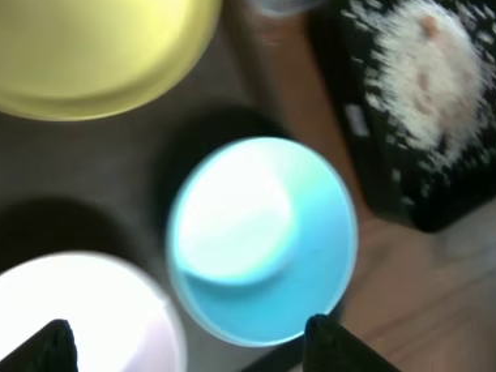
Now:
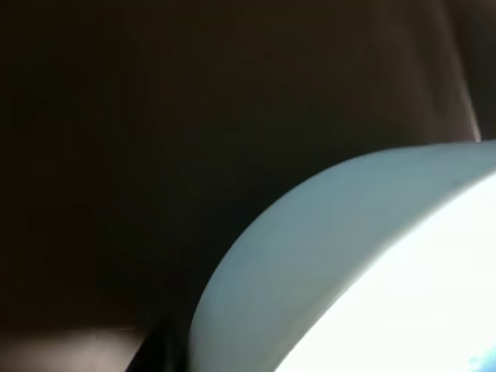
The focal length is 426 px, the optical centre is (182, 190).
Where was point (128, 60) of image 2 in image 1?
[149, 153]
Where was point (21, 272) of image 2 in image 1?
[101, 222]
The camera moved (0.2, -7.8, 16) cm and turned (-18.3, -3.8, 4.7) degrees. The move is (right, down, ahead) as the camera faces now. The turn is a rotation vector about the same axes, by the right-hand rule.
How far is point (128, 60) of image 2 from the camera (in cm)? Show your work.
In image 1: (149, 153)
Lens distortion: small
Without the rotation = (149, 153) rotated by (18.3, 3.8, -4.7) degrees = (167, 9)
Disparity in y = 9 - 60 = -51 px
Pixels from centre = 9 - 190 = -181 px
Depth = (focal length · move down - pixels from centre · move ahead) / disparity = (426 · (-7.8) - (-181) · 16) / (-51) = (-3322.8 - (-2896)) / (-51) = -426.8 / (-51) = 8.4 cm
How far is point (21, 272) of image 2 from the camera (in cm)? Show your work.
In image 1: (101, 222)
Lens distortion: small
Without the rotation = (101, 222) rotated by (18.3, 3.8, -4.7) degrees = (126, 90)
Disparity in y = 90 - 272 = -182 px
Pixels from centre = 90 - 190 = -100 px
Depth = (focal length · move down - pixels from centre · move ahead) / disparity = (426 · (-7.8) - (-100) · 16) / (-182) = (-3322.8 - (-1600)) / (-182) = -1722.8 / (-182) = 9.5 cm
